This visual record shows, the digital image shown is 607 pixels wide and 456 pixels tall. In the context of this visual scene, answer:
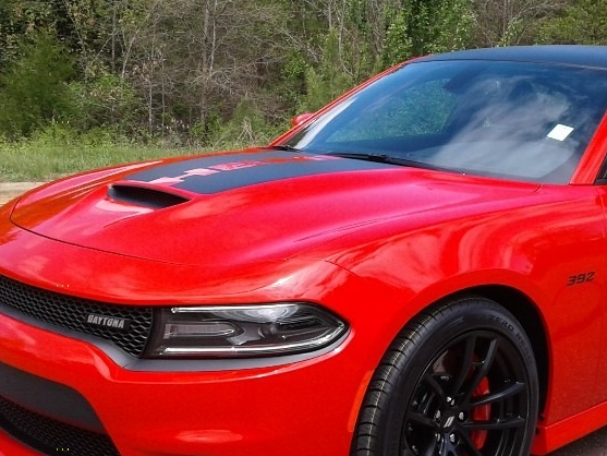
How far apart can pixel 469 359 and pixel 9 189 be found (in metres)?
8.45

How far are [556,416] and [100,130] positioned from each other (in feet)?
100

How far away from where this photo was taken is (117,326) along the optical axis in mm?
2576

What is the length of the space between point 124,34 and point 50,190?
32.7 metres

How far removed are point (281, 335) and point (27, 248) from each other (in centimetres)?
90

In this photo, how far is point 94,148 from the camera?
14284 millimetres

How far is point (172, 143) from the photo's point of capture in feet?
92.6

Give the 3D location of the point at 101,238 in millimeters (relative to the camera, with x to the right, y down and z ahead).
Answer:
(-569, 27, 2835)

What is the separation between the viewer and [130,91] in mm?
34609

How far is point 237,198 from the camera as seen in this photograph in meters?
3.00

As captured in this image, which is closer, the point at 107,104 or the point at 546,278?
the point at 546,278

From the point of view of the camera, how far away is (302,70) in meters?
34.0

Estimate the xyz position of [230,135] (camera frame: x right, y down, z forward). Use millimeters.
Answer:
(-1807, -2301, 24339)

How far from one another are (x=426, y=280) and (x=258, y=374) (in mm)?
539

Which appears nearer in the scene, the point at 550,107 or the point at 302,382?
the point at 302,382

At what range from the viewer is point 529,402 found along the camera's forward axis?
3011 millimetres

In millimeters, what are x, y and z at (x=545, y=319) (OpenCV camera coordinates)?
(760, 287, 3020)

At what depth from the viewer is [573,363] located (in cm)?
315

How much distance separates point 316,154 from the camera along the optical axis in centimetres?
387

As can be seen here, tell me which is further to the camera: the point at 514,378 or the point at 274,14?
the point at 274,14

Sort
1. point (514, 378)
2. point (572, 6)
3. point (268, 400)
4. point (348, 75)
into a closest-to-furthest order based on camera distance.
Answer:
point (268, 400), point (514, 378), point (348, 75), point (572, 6)

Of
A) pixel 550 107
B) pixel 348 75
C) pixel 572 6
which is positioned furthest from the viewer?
pixel 572 6

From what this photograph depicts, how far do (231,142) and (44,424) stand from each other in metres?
19.1
